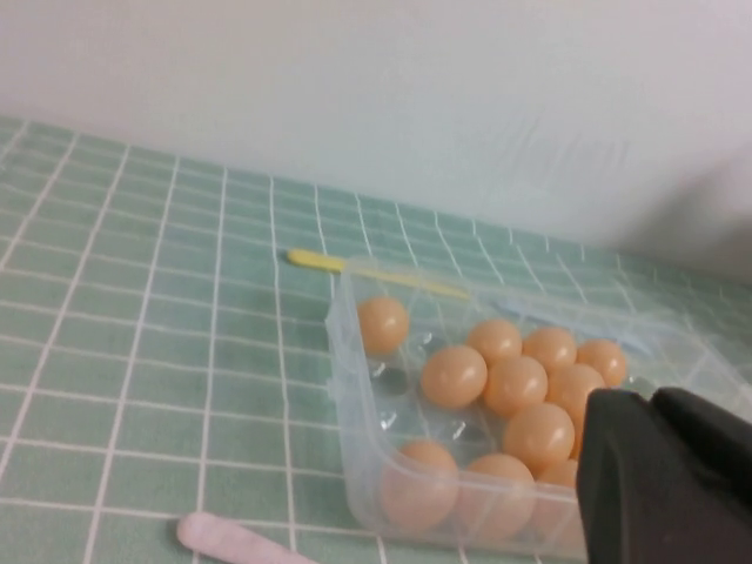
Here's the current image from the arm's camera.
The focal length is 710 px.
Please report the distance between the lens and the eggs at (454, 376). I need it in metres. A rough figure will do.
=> That's 0.49m.
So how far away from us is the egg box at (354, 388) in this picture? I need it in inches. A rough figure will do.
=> 16in, roughly.
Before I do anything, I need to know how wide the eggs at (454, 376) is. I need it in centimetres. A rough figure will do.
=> I'd say 5cm.
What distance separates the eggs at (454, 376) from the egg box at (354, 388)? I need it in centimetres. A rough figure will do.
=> Straight line: 10cm.
